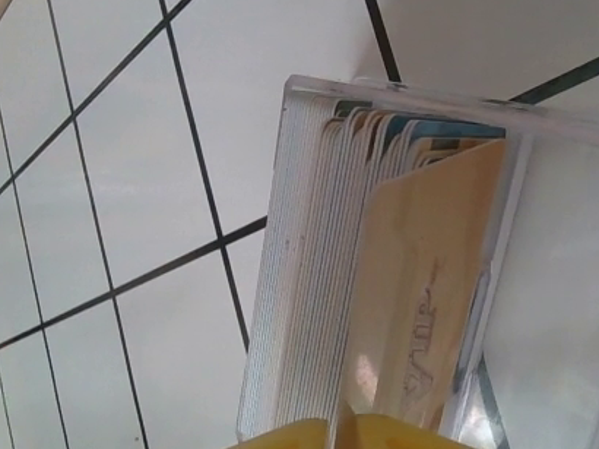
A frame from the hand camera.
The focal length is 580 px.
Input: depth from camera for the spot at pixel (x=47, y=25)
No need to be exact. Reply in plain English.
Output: In this image, the depth of the spot at pixel (x=47, y=25) is roughly 336 mm.
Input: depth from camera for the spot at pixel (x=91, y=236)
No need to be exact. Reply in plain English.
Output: In this image, the depth of the spot at pixel (x=91, y=236) is roughly 317 mm.
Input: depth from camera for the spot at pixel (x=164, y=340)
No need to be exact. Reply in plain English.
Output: In this image, the depth of the spot at pixel (x=164, y=340) is roughly 274 mm.
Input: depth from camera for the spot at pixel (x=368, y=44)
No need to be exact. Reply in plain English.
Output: In this image, the depth of the spot at pixel (x=368, y=44) is roughly 178 mm.
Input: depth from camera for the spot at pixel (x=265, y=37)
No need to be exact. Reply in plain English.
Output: In this image, the depth of the spot at pixel (x=265, y=37) is roughly 210 mm.
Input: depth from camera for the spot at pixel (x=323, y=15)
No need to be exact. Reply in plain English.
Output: In this image, the depth of the spot at pixel (x=323, y=15) is roughly 190 mm.
